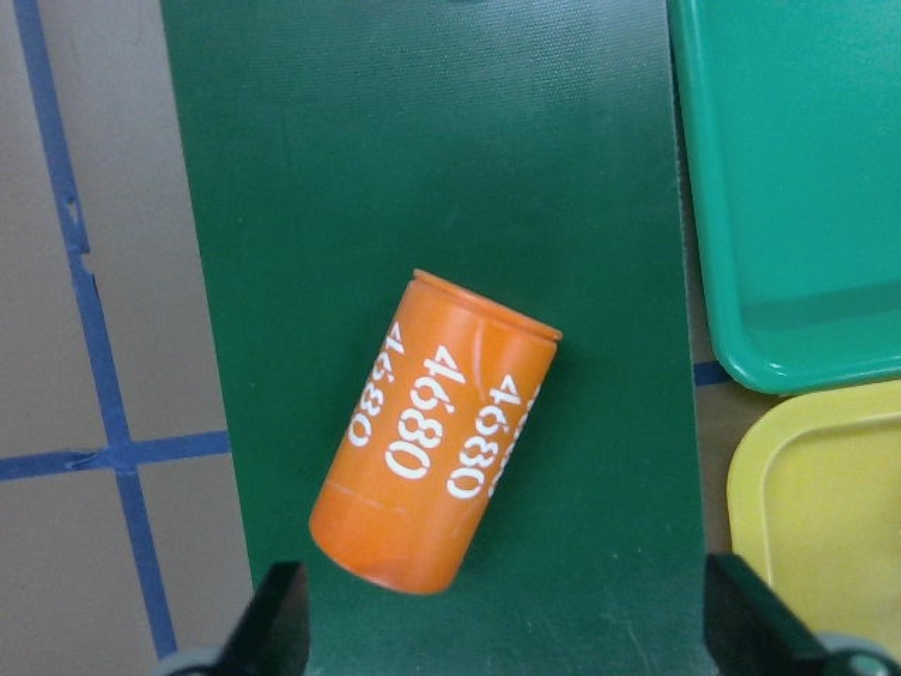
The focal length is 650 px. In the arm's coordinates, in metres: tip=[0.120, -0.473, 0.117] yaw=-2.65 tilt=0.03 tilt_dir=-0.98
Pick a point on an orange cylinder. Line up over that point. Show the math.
Orange cylinder: at (452, 387)
Where the gripper would land: (490, 503)
Offset right in the image: about -0.010 m
Offset up in the image: about 0.044 m
Image right, in the arm's axes = (cos(yaw), sin(yaw)) = (cos(-2.65), sin(-2.65)) = (-0.882, -0.472)
Image up, in the arm's axes = (-sin(yaw), cos(yaw)) = (0.472, -0.882)
Move = offset right * image right + offset up * image up = -0.010 * (-0.882, -0.472) + 0.044 * (0.472, -0.882) = (0.030, -0.034) m
New position = tip + move = (0.120, -0.473) + (0.030, -0.034) = (0.150, -0.507) m
Distance to move = sqrt(0.030^2 + (-0.034)^2) = 0.045 m
Lined up to begin with (within 0.02 m)? 0.045 >= 0.02, so no
